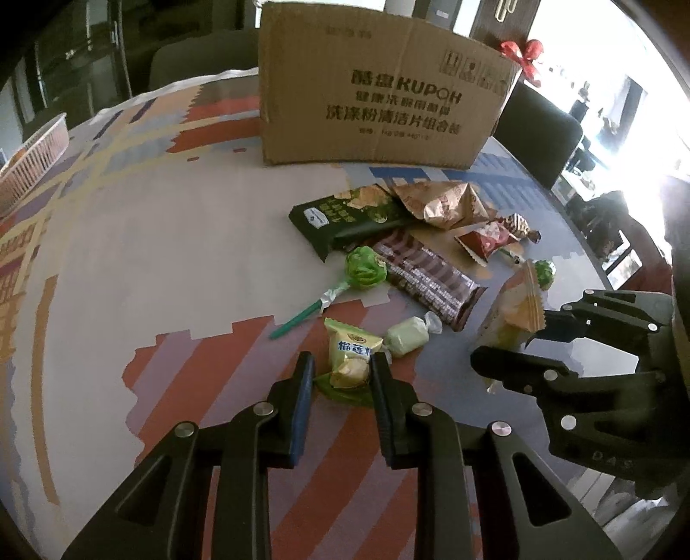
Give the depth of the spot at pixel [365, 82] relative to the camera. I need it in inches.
Estimated at 6.2 in.
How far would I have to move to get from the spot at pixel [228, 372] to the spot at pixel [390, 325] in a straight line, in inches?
Roughly 3.8 in in a straight line.
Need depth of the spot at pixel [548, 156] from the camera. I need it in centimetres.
It's 48.2 cm away.
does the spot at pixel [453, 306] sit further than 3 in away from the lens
Yes.
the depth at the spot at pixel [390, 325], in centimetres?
Approximately 15.7 cm.
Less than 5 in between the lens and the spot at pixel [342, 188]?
No.
